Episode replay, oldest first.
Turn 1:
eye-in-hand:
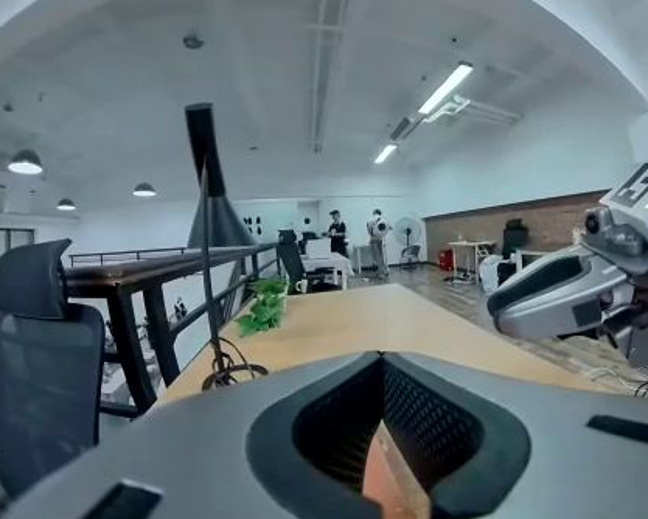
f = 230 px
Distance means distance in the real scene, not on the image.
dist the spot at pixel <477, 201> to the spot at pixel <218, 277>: 521 cm
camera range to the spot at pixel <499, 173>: 318 cm
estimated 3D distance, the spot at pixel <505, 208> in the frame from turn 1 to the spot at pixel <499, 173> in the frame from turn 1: 67 cm
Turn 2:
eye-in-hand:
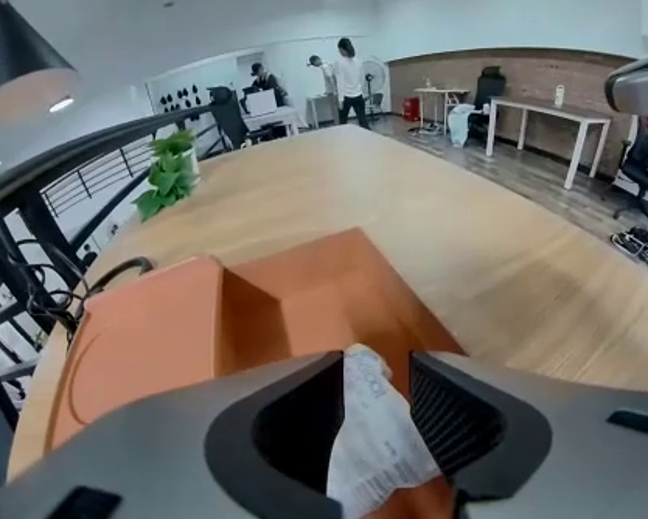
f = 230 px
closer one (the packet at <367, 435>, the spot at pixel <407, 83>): the packet at <367, 435>
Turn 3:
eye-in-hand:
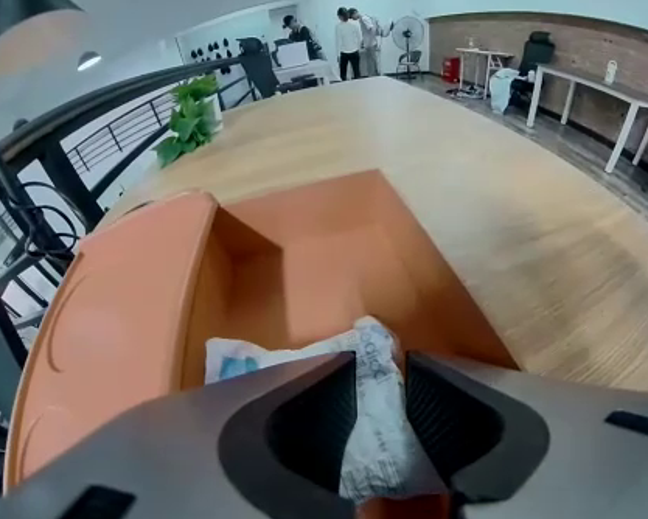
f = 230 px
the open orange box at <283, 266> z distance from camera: 19 cm
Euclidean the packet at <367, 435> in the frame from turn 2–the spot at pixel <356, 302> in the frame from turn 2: 12 cm
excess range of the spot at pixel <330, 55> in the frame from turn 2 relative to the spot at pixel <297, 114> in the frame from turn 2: 185 cm
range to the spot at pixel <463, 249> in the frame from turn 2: 23 cm
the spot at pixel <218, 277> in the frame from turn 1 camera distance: 449 cm
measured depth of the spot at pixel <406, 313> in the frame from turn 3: 14 cm
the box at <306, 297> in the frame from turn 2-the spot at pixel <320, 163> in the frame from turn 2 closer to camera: the box at <306, 297> in the frame from turn 2
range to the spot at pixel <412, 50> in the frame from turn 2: 337 cm
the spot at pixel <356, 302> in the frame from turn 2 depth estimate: 21 cm
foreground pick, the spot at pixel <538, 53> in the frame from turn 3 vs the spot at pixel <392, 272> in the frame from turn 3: the spot at pixel <392, 272> in the frame from turn 3
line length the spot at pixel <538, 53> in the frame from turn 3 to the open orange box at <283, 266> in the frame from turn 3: 405 cm
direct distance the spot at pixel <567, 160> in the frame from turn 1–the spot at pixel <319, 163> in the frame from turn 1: 511 cm
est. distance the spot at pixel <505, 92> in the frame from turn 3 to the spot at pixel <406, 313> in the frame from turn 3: 365 cm
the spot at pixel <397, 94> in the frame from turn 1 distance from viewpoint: 323 cm
